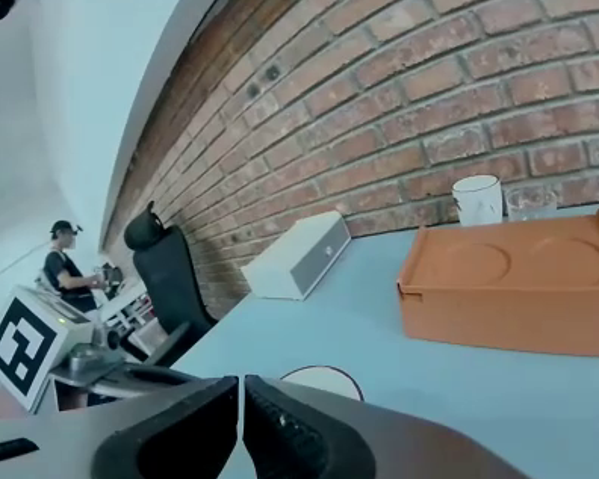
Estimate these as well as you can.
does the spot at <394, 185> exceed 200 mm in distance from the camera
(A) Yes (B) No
A
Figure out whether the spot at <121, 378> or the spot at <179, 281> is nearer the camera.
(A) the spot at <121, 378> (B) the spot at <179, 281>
A
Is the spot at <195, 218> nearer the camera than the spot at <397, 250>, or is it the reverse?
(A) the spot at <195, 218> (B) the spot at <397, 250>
B
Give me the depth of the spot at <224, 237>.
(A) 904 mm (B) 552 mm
A
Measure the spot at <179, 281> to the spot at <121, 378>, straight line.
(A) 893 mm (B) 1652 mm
A
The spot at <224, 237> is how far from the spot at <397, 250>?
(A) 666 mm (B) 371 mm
A
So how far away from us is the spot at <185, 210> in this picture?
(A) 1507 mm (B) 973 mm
B
